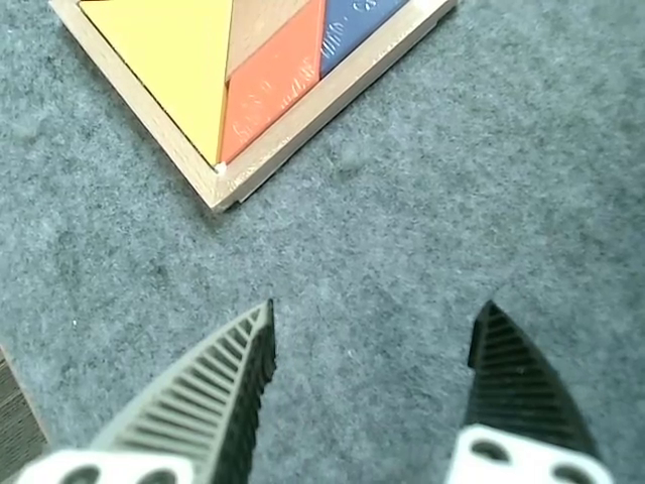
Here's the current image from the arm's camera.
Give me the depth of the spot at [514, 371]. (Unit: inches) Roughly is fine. 4 in
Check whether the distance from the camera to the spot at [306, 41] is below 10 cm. No
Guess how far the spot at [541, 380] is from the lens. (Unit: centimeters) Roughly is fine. 9 cm
